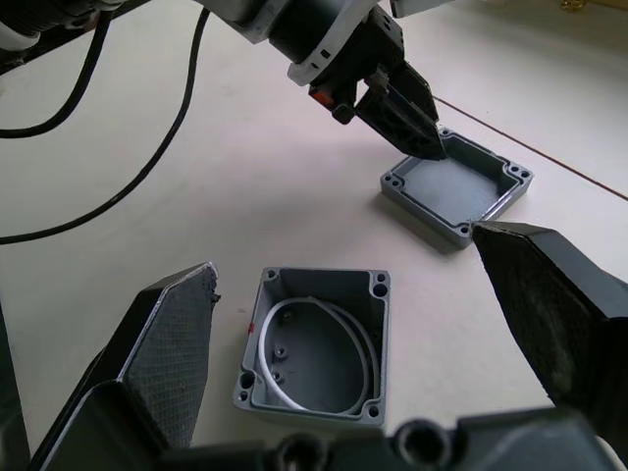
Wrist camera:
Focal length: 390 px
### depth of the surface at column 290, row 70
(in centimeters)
23.4 centimeters.

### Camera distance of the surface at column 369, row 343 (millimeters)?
Estimated at 216 millimeters.

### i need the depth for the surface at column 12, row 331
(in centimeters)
Looks like 27.7 centimeters.

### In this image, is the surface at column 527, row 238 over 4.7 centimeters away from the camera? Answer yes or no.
Yes

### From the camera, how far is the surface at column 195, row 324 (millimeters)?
Roughly 88 millimeters.

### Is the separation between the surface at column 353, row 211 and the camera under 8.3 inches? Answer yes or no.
No

